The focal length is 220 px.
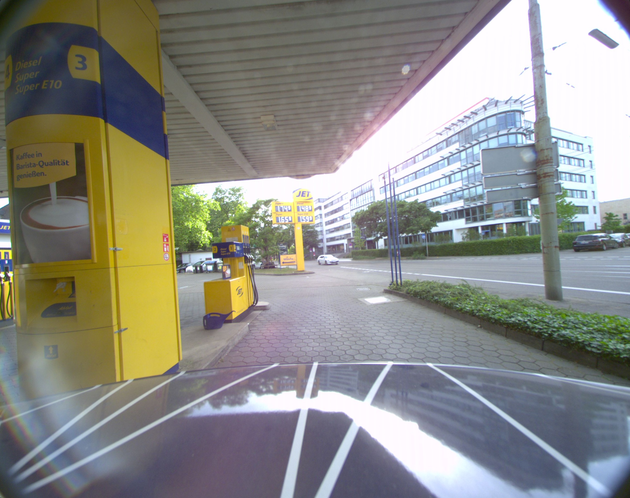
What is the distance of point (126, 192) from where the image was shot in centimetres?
220

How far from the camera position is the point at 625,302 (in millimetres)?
6207

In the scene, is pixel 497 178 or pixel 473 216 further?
pixel 473 216

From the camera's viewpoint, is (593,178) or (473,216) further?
(593,178)

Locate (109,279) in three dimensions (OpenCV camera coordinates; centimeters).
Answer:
(-184, 24, 197)

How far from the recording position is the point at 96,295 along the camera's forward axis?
1849 millimetres

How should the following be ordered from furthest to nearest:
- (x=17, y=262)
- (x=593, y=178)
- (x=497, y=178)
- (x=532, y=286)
(x=593, y=178)
(x=532, y=286)
(x=497, y=178)
(x=17, y=262)

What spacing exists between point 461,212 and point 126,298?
43422mm

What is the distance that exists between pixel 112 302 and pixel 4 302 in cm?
71

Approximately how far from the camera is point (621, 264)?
12.6 m

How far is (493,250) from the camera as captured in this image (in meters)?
25.0

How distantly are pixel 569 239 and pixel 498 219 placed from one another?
305 inches

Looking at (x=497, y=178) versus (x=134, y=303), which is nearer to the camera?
(x=134, y=303)

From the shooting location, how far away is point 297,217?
2084 cm

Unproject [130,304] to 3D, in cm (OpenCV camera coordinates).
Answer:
(-180, 51, 215)

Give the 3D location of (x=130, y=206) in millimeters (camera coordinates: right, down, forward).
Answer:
(-1884, -460, 2248)

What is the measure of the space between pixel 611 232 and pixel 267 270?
6222cm

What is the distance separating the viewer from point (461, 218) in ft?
119

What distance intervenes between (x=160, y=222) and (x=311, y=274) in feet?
54.8

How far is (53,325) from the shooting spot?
193cm

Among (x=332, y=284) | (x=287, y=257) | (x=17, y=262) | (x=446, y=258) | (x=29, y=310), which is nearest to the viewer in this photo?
(x=17, y=262)

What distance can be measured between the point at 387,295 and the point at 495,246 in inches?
961

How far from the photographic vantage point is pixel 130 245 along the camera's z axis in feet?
7.23
